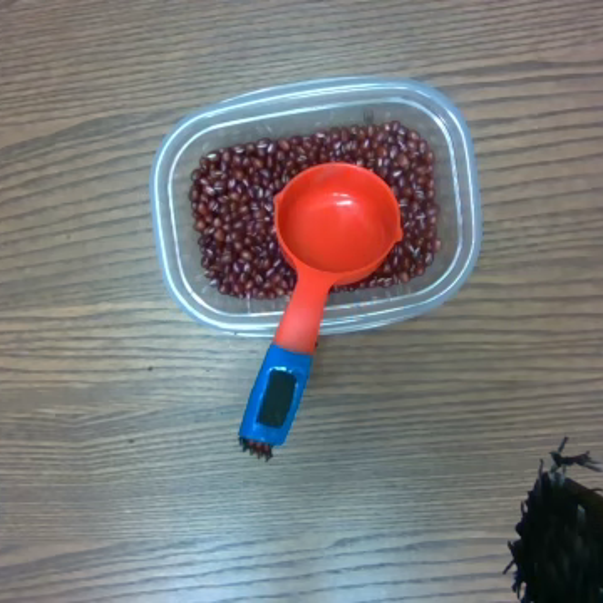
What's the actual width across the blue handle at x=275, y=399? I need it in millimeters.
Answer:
Just about 22 mm.
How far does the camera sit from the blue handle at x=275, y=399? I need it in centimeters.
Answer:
I'd say 25.5 cm.
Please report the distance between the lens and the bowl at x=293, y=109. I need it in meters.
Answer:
That's 0.271 m.
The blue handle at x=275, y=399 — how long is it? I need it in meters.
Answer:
around 0.044 m
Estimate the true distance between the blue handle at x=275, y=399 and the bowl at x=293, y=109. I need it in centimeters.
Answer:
Close to 14.3 cm.
